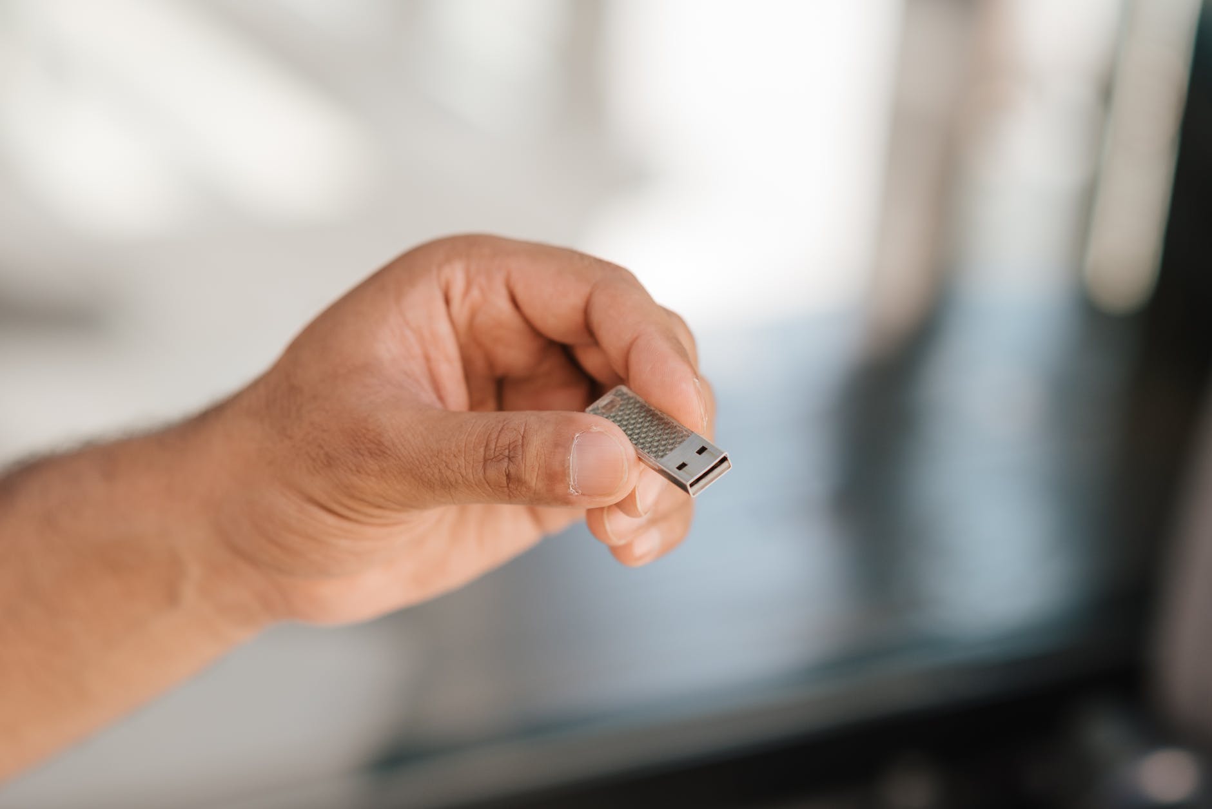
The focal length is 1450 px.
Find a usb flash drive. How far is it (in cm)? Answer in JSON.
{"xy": [663, 441], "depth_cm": 30.1}
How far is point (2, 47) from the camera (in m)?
0.414
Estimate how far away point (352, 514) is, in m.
0.338
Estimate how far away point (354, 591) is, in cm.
37.2
